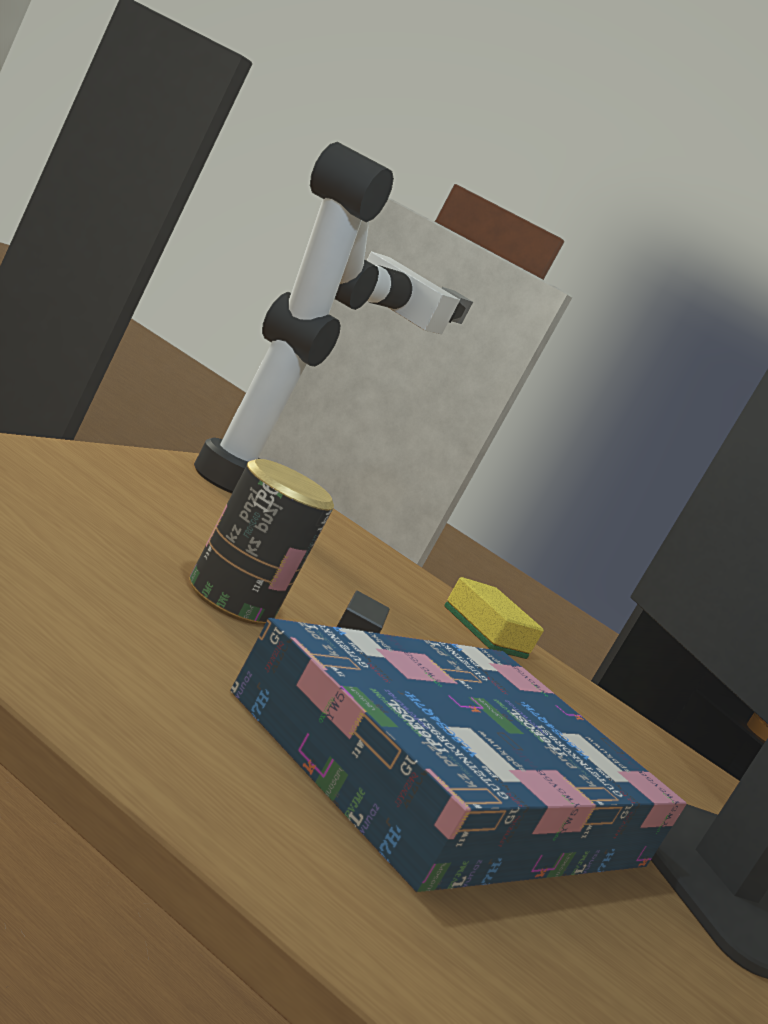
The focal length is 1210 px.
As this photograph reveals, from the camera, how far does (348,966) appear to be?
1.900ft

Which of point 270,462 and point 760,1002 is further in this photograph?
point 270,462

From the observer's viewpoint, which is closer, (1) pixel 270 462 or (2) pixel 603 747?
(2) pixel 603 747

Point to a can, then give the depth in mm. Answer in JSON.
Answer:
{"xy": [261, 541], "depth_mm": 904}

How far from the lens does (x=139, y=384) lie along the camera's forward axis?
5.320 metres

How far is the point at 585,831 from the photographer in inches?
30.68

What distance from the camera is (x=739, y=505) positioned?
3.515ft

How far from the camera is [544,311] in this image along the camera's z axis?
2.989 m

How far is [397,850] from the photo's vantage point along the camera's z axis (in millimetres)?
689

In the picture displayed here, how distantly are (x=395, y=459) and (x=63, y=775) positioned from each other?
255.3 centimetres

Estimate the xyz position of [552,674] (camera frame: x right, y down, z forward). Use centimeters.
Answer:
(17.0, 16.4, 122.2)

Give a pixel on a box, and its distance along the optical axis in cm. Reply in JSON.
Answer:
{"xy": [452, 757], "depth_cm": 72.3}

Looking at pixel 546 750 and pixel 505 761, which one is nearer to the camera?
pixel 505 761

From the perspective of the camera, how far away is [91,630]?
778 millimetres

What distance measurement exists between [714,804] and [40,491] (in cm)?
65.0

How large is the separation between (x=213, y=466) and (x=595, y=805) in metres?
0.602

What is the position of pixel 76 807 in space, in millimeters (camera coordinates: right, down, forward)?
(-157, 151, 621)

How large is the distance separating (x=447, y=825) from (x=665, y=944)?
0.680 ft

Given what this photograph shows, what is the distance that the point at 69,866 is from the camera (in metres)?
1.938
